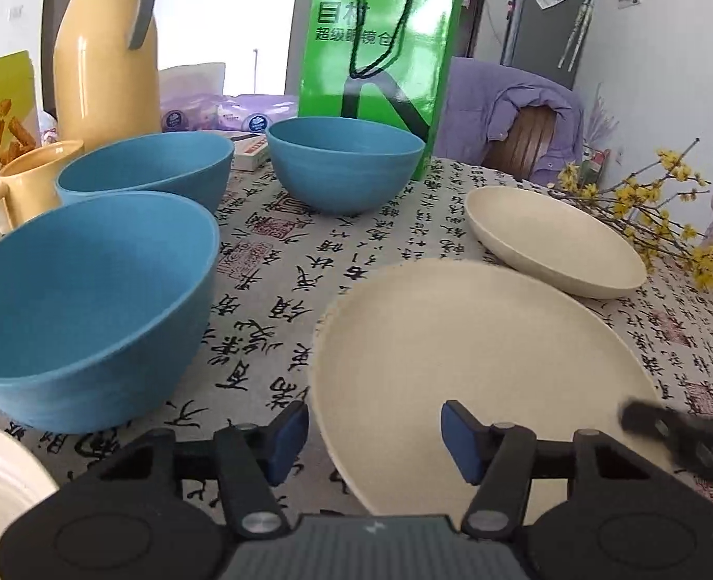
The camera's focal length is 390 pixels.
- What's the depth to point (178, 367)?
- Approximately 14.5 centimetres.
- Distance of the yellow jug at (103, 60) from the lens?
- Depth: 30.2 centimetres.
- In the actual world, point (256, 388) is how far from the green bag at (379, 45)?
- Looks like 39.8 centimetres.
- the depth at the green bag at (379, 45)?
- Somewhere near 38.9 centimetres.
- Compute the depth of point (570, 263) in camera coordinates.
- 34.3 centimetres, roughly.
- Tell me the distance from the viewpoint to point (256, 388).
- I'd estimate 18.8 centimetres.
